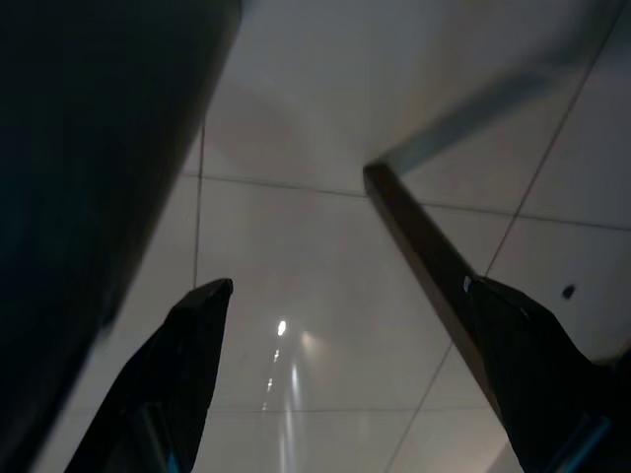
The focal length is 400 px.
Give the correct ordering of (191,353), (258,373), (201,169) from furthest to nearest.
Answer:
(258,373), (201,169), (191,353)

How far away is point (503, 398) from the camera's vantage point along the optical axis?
0.306ft

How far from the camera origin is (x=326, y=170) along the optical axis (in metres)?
0.63

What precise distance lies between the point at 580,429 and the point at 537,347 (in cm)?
1.5

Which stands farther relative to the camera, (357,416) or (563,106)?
(357,416)

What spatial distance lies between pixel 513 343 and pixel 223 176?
58.3cm

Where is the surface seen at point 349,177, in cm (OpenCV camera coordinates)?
(5.3, -8.7, 64.3)

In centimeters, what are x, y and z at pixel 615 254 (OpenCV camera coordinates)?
(63.4, 4.8, 83.8)

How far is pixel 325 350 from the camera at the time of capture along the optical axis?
850 mm

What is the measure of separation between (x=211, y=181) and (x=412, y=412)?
27.76 inches

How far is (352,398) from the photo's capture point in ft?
2.98

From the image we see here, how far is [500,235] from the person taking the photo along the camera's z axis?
77.5cm

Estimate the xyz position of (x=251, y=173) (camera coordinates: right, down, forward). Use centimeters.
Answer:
(-10.1, -9.1, 62.2)

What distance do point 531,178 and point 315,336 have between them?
1.700ft

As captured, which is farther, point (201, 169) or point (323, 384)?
point (323, 384)

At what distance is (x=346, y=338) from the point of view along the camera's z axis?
837mm

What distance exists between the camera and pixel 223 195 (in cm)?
64.5

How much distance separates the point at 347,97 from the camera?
1.901ft

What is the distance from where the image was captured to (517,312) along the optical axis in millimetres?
87

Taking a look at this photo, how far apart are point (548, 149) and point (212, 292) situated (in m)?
0.76

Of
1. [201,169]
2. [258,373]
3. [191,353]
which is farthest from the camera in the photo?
[258,373]

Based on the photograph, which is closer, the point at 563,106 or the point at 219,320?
the point at 219,320

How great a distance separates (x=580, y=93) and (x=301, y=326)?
0.67 m
